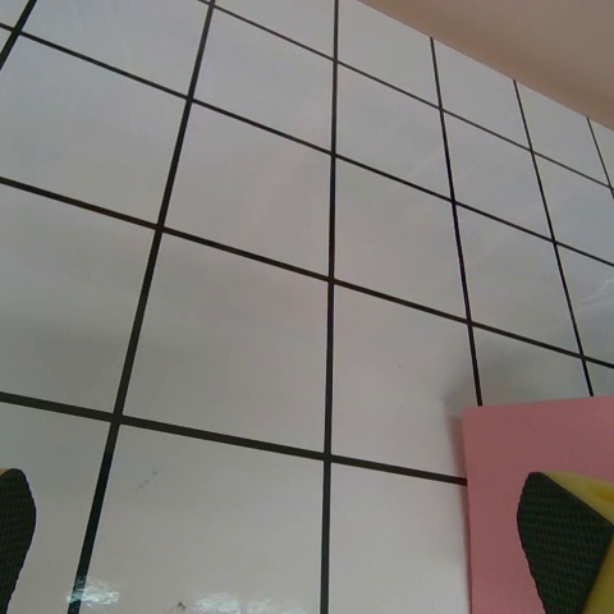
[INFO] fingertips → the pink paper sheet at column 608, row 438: 0.203 metres
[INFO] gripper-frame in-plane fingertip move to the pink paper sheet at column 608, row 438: right by 0.151 metres and down by 0.080 metres
